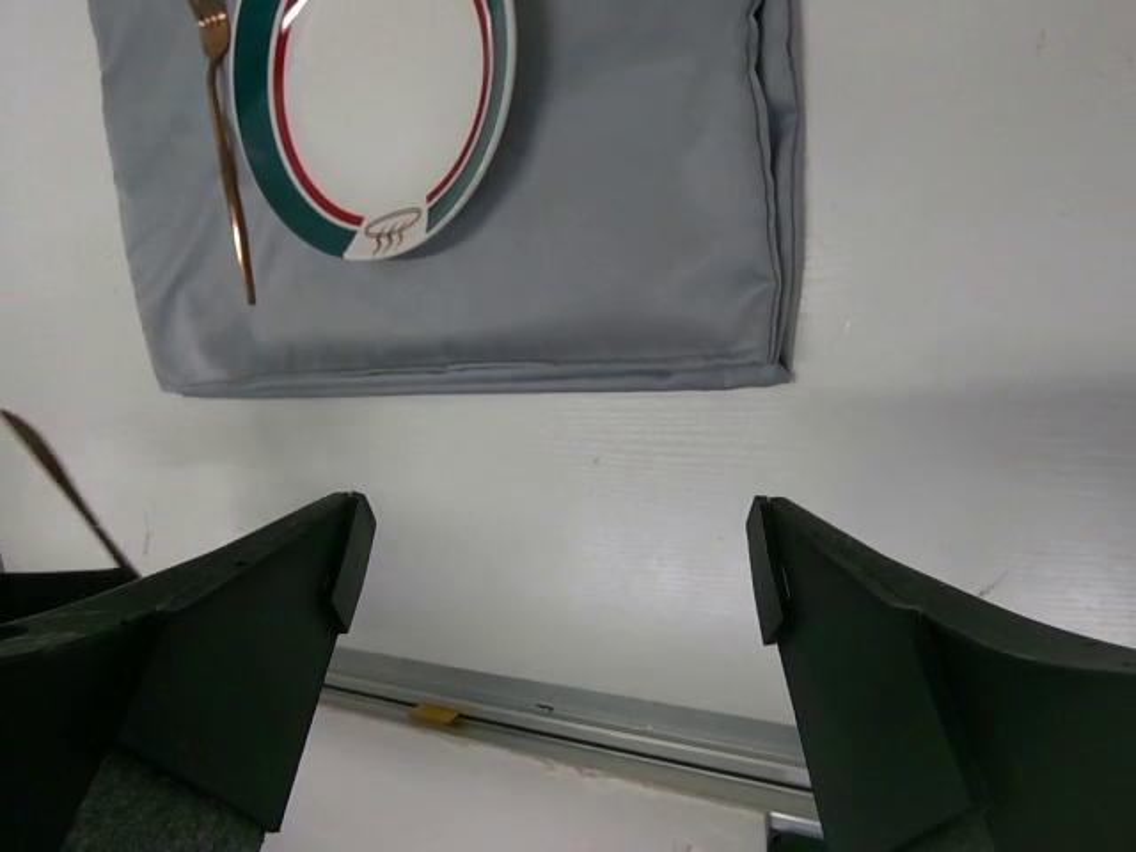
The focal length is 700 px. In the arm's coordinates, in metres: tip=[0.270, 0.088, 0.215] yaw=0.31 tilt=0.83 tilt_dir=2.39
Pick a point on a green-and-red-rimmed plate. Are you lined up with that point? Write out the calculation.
Green-and-red-rimmed plate: pixel (373, 102)
Where the gripper would land, going straight down: (778, 399)
Error right in the picture ~ -0.227 m
Error up in the picture ~ 0.156 m
Picture right, in the arm's axes = (cos(yaw), sin(yaw)) = (cos(0.31), sin(0.31)) = (0.952, 0.305)
Picture up, in the arm's axes = (-sin(yaw), cos(yaw)) = (-0.305, 0.952)
Move = error right * picture right + error up * picture up = -0.227 * (0.952, 0.305) + 0.156 * (-0.305, 0.952) = (-0.264, 0.079) m
New position = tip + move = (0.270, 0.088) + (-0.264, 0.079) = (0.006, 0.167) m
Length of the move = sqrt((-0.264)**2 + 0.079**2) = 0.276 m
Lined up (within 0.02 m)? 0.276 >= 0.02, so no
